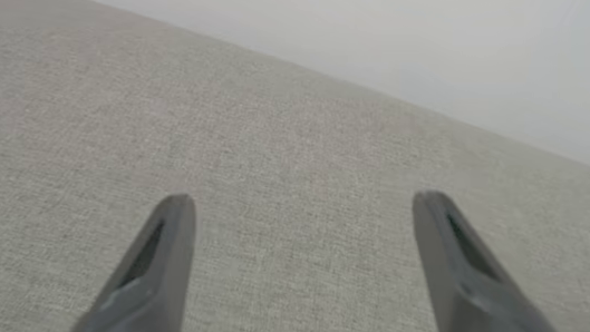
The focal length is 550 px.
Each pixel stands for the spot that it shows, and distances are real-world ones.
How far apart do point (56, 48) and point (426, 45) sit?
38.9cm

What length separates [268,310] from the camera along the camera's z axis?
234 millimetres

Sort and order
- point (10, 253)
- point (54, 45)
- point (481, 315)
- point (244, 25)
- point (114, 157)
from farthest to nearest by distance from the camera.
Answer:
point (244, 25)
point (54, 45)
point (114, 157)
point (10, 253)
point (481, 315)

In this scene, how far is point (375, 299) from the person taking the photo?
253mm

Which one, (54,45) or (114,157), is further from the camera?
(54,45)

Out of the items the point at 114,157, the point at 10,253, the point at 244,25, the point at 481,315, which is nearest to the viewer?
the point at 481,315

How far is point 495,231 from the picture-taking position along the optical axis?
12.71 inches

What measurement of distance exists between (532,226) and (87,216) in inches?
10.28

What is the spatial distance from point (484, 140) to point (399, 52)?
205 mm

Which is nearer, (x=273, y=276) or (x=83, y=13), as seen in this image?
(x=273, y=276)

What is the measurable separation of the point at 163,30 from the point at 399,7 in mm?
260

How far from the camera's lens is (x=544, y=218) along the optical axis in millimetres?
352

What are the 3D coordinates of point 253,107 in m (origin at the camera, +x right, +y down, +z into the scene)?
(-0.027, -0.040, 0.369)

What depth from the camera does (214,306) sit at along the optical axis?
0.750 ft

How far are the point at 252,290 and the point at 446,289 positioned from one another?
0.17 m

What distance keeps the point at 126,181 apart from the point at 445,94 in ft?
1.48

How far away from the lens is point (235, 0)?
1.945ft

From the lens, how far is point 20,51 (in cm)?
36.0

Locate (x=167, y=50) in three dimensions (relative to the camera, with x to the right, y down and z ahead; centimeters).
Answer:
(-9.7, -8.9, 42.2)

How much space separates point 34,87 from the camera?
0.33 m

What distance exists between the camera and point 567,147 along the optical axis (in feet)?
2.15

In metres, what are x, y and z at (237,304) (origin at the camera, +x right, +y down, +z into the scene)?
(-0.024, 0.059, 0.232)

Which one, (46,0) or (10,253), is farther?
(46,0)
